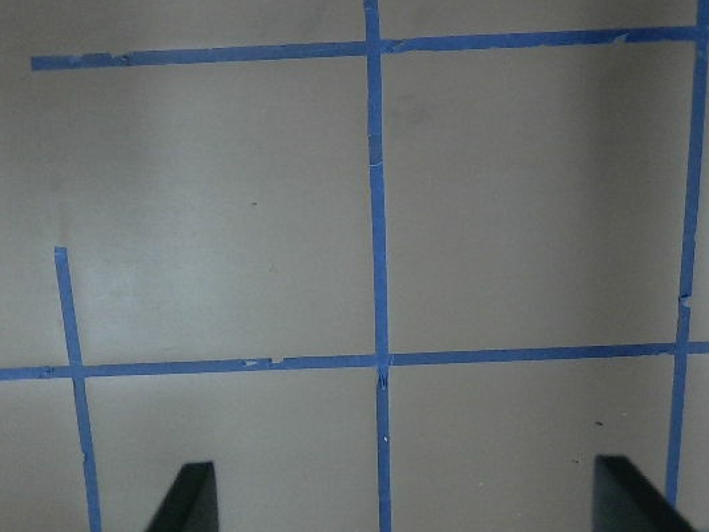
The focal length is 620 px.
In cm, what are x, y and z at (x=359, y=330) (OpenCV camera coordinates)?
(0.4, 5.1, 49.1)

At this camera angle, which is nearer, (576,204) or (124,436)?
(576,204)

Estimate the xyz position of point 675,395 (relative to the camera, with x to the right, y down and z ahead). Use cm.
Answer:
(25.9, 10.5, 50.2)

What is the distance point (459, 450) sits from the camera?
1.686 ft

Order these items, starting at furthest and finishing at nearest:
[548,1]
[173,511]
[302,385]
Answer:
[302,385], [548,1], [173,511]

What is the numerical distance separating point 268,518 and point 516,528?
21.1 centimetres

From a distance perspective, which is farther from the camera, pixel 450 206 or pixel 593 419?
pixel 593 419

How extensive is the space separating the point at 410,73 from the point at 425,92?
17 millimetres

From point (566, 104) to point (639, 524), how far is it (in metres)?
0.382

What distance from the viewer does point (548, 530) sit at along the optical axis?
53.0 cm

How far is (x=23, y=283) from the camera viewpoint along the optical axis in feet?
1.588

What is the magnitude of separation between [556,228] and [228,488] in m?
0.342

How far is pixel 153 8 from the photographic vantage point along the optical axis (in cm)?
43.7

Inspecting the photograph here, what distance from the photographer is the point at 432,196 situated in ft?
1.530

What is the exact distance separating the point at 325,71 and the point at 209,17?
0.296 ft

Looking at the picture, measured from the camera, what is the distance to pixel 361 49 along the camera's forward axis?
44.3 centimetres

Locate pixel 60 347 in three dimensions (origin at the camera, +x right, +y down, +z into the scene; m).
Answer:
(-0.235, 0.065, 0.496)

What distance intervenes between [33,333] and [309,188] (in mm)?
249

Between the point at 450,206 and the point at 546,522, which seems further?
the point at 546,522

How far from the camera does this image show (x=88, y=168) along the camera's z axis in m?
0.463

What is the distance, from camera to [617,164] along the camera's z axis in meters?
0.460

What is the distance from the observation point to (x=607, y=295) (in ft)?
1.585

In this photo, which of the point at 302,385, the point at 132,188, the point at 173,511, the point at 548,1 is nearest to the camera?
the point at 173,511
